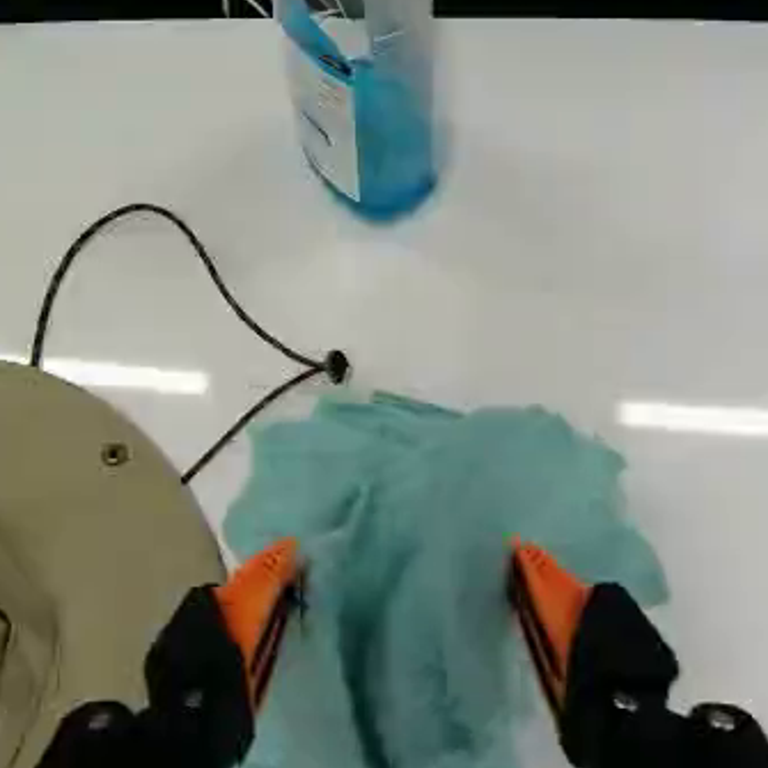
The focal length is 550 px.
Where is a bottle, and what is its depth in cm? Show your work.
Position in the image: (356, 140)
Endpoints: (285, 56), (431, 46)
Span in the image = sqrt((431 - 285)^2 + (56 - 46)^2) = 146 px
Real span ≈ 6.8 cm
Distance from the camera = focal length * real span / span in the image = 550 * 6.8 / 146 = 25.6 cm
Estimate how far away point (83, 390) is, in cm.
30.1
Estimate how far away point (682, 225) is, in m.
0.323
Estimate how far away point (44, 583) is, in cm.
25.8
